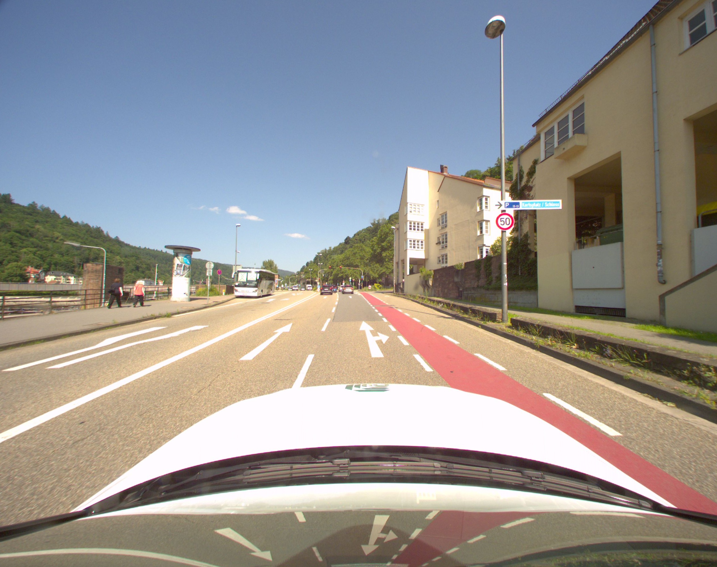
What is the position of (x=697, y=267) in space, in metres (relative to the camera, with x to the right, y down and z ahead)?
(9.09, -0.39, 7.30)

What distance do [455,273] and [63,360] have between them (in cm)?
2304

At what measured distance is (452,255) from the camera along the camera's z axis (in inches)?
1338

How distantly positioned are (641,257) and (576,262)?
2468 mm

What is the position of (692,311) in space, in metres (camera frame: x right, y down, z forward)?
(8.22, 0.72, 6.71)

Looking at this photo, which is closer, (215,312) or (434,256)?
(215,312)

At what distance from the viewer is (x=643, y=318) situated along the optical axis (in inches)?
339

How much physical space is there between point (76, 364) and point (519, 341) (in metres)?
9.71

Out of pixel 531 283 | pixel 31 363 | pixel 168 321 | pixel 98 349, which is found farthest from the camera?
pixel 531 283

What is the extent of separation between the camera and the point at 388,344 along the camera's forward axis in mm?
6806

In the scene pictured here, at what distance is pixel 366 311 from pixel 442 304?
4529 mm

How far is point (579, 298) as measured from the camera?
1107 centimetres

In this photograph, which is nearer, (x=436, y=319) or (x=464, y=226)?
(x=436, y=319)

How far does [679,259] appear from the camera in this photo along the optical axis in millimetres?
7696

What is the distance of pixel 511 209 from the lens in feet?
28.8

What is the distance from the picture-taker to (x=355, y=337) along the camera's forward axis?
772 cm

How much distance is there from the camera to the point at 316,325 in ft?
32.4

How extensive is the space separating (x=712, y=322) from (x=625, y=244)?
11.9 feet

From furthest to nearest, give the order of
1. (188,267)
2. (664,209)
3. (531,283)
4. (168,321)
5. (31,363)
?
(188,267) → (531,283) → (168,321) → (664,209) → (31,363)

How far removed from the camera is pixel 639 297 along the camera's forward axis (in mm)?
8721

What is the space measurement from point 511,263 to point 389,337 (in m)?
12.5

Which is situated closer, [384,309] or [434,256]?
[384,309]

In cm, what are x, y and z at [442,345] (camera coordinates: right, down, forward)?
(188, 150, 641)
